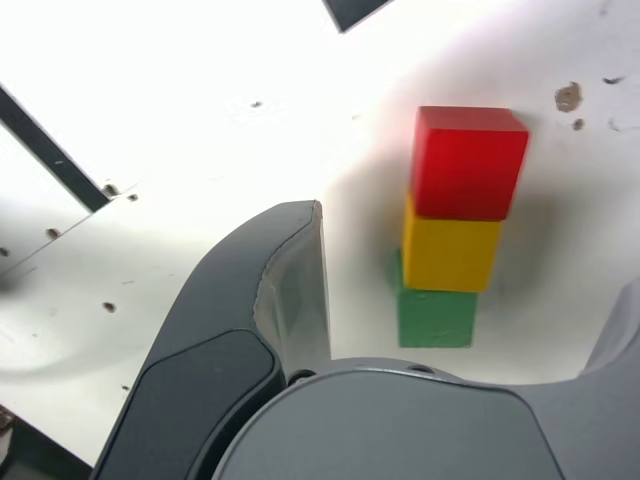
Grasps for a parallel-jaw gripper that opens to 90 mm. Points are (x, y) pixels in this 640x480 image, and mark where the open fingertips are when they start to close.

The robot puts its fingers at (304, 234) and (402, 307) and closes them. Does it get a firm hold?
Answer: No

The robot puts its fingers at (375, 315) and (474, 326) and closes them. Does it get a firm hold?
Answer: No

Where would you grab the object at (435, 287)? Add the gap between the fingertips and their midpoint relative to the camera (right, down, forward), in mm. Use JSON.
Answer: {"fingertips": [[384, 224], [502, 232]], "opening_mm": 62, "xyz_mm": [67, -6, 209]}

